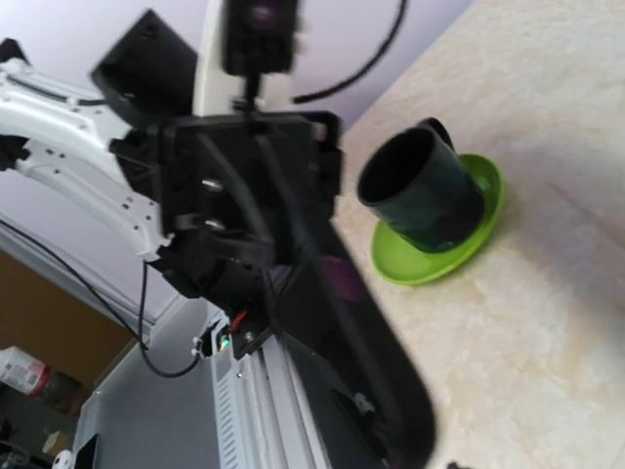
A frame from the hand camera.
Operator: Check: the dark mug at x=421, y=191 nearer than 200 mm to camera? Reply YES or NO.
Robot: NO.
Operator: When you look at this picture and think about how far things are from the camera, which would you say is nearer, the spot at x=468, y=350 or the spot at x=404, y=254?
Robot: The spot at x=468, y=350.
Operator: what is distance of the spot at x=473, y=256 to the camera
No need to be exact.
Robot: 417 mm.
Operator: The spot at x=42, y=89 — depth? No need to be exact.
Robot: 398 mm.
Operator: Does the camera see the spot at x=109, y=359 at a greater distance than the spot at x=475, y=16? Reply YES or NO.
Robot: YES.
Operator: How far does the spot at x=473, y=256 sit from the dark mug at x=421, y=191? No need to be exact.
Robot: 80 mm.
